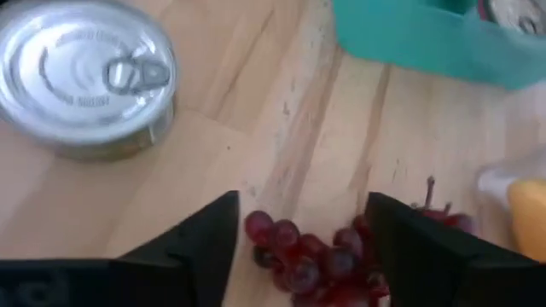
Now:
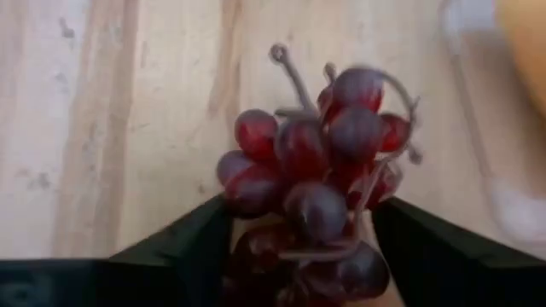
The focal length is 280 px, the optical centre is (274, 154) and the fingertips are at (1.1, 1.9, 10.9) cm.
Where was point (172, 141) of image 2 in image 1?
[326, 196]
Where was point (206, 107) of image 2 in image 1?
[347, 184]
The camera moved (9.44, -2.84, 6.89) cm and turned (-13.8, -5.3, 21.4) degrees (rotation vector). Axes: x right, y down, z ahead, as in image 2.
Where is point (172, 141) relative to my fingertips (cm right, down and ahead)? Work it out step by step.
In image 1: (326, 196)
Lens distortion: small
With the camera's turn undone = (326, 196) rotated by (13.8, 5.3, -21.4) degrees = (352, 103)
Shift in x = 352 - 172 = 180 px
Pixels from centre = 352 - 274 = 78 px
Depth = (focal length * move right - pixels from centre * move ahead) / shift = (280 * 9.44 - 78 * 6.89) / 180 = (2643.2 - 537.42) / 180 = 2105.78 / 180 = 11.7 cm
Right of the camera = (x - centre x) * depth / focal length = (172 - 274) * 11.7 / 280 = -4.3 cm
Down from the camera = (y - centre y) * depth / focal length = (141 - 154) * 11.7 / 280 = -0.5 cm
From the fingertips = (right, down, depth) - fingertips = (-4.3, -0.5, 11.7) - (1.1, 1.9, 10.9) = (-5.4, -2.4, 0.8) cm
Is that point where the fingertips would close? no
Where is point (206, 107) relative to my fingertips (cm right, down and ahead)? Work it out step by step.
In image 1: (347, 184)
Lens distortion: small
With the camera's turn undone = (347, 184) rotated by (13.8, 5.3, -21.4) degrees = (370, 82)
Shift in x = 370 - 206 = 164 px
Pixels from centre = 370 - 274 = 96 px
Depth = (focal length * move right - pixels from centre * move ahead) / shift = (280 * 9.44 - 96 * 6.89) / 164 = (2643.2 - 661.44) / 164 = 1981.76 / 164 = 12.1 cm
Right of the camera = (x - centre x) * depth / focal length = (206 - 274) * 12.1 / 280 = -2.9 cm
Down from the camera = (y - centre y) * depth / focal length = (107 - 154) * 12.1 / 280 = -2.0 cm
From the fingertips = (right, down, depth) - fingertips = (-2.9, -2.0, 12.1) - (1.1, 1.9, 10.9) = (-4.0, -3.9, 1.2) cm
Is that point where the fingertips would close? no
